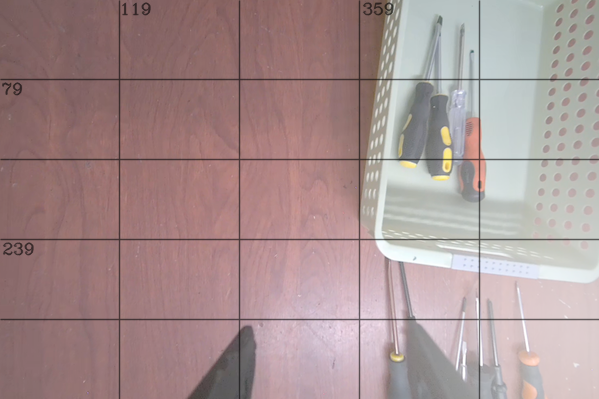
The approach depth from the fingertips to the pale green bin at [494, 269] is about 10 cm.
